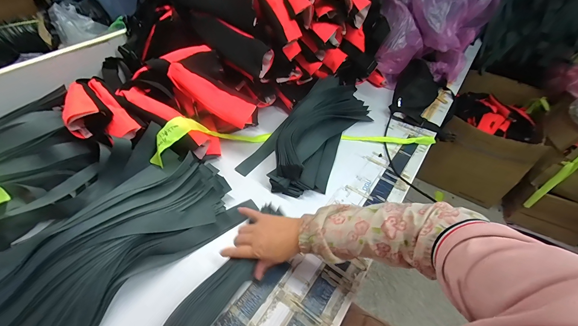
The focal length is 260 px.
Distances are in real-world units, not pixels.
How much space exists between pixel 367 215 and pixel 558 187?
4.430 feet

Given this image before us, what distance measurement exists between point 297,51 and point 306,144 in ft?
0.902

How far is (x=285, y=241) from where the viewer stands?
44.4 centimetres

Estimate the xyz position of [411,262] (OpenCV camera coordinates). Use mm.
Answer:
(180, 146, 377)

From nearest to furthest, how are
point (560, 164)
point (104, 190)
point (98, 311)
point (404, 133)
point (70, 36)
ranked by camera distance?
point (98, 311) < point (104, 190) < point (404, 133) < point (560, 164) < point (70, 36)

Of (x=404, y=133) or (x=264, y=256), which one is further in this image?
(x=404, y=133)

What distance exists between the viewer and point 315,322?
0.454 meters

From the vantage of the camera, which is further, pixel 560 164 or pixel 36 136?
pixel 560 164

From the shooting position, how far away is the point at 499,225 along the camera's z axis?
30.2 cm

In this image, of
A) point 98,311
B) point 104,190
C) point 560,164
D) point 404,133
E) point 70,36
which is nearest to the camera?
point 98,311

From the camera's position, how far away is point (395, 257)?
0.383m

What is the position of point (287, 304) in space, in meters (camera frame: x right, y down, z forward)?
(-0.003, 0.259, 0.472)

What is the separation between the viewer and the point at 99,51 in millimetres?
711

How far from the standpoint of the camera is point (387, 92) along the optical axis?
93.7cm

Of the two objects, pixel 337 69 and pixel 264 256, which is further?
pixel 337 69

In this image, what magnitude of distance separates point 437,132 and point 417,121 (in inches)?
2.79

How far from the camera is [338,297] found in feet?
1.580

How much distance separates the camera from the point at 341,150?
0.735m

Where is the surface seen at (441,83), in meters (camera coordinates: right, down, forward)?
(0.568, -0.295, 0.957)

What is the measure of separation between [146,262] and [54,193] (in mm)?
265

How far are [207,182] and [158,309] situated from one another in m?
0.261

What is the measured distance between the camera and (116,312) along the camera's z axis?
0.463 metres

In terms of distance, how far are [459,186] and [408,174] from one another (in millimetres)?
992
